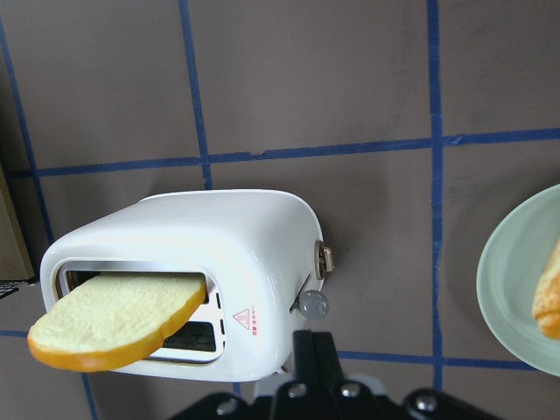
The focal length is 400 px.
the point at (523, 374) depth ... 16.7 inches
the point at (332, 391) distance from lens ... 4.5 inches
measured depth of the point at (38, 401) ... 24.9 inches
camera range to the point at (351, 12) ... 14.9 inches
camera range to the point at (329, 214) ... 17.1 inches
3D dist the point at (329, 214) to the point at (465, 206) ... 5.3 inches
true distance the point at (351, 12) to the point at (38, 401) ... 28.0 inches
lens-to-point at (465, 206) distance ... 15.7 inches
